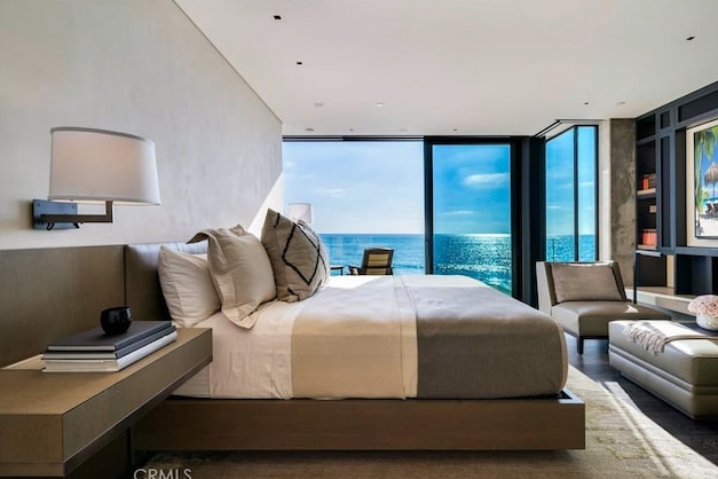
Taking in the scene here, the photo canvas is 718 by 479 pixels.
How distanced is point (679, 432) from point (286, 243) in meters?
2.50

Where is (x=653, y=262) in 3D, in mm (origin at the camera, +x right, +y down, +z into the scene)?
(3839, 307, 5141)

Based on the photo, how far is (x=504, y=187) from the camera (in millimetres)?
6360

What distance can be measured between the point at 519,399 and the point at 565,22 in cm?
253

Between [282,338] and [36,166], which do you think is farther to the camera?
[282,338]

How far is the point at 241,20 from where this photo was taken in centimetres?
274

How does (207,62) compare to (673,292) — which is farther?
(673,292)

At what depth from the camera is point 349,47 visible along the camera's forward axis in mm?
3097

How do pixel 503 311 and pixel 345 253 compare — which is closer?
pixel 503 311

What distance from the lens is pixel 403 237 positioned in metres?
17.6

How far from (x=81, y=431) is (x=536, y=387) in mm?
1775

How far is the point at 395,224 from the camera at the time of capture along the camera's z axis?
12672 millimetres

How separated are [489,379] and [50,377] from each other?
170cm

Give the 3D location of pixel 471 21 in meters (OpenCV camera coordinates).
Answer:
(0.78, -1.51, 2.75)

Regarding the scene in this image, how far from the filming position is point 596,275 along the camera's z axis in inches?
158

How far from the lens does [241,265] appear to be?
209 centimetres

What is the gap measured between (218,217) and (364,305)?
1648 millimetres

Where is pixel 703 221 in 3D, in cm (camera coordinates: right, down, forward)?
(382, -20, 437)

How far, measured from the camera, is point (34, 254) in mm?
1438

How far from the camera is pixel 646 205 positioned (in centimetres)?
527

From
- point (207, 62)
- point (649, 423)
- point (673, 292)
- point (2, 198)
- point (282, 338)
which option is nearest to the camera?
point (2, 198)

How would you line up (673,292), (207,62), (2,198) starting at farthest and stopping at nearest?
(673,292), (207,62), (2,198)

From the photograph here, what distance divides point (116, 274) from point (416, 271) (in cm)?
1352
